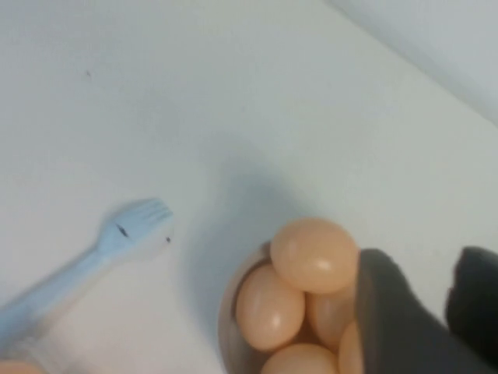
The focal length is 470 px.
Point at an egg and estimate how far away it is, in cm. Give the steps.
Pixel: (270, 307)
Edge pixels: (240, 287), (295, 335)
Apparent span = √((295 − 240)² + (335 − 287)²) = 73 px
Physical span ≈ 4.3 cm
Depth = focal length × physical span / apparent span = 470 × 4.3 / 73 = 27.7 cm
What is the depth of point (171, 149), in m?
0.357
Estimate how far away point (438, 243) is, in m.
0.355
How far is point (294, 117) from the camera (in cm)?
38.5
